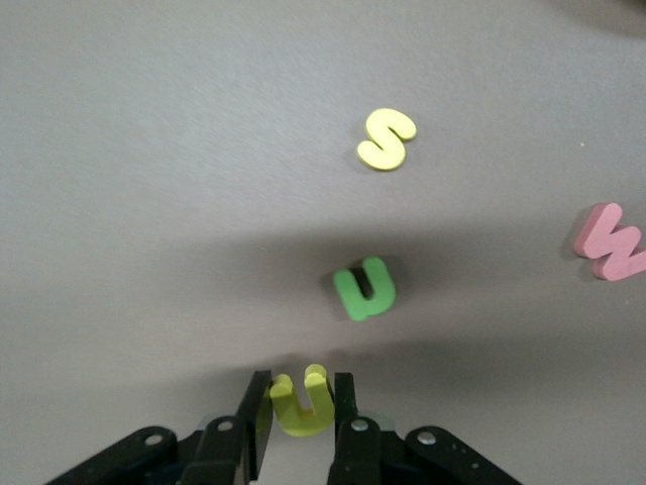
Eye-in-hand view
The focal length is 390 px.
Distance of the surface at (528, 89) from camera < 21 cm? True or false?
true
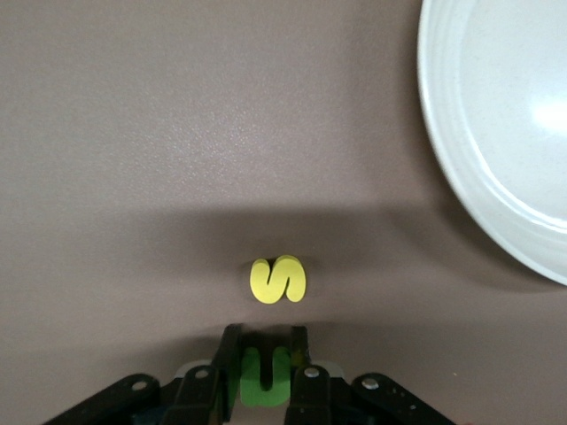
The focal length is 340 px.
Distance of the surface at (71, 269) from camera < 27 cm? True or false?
true
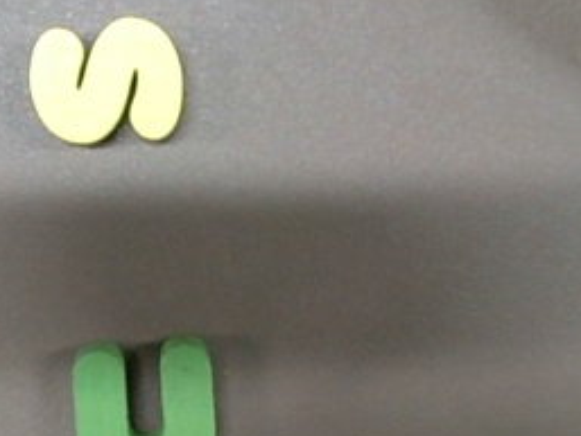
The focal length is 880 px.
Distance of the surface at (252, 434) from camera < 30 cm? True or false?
true
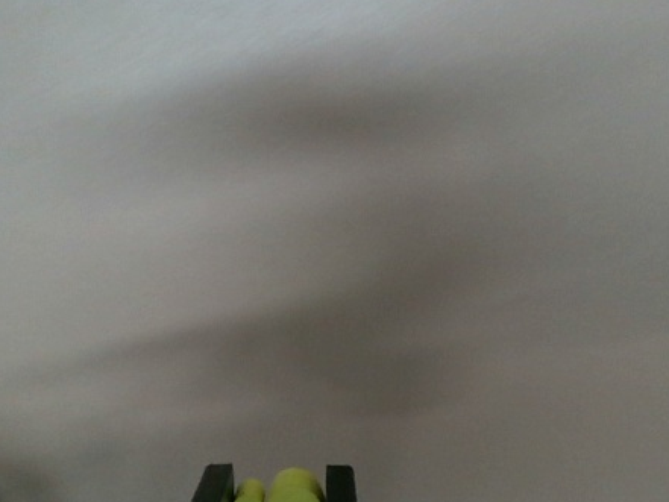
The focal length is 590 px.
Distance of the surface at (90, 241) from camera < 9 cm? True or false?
false
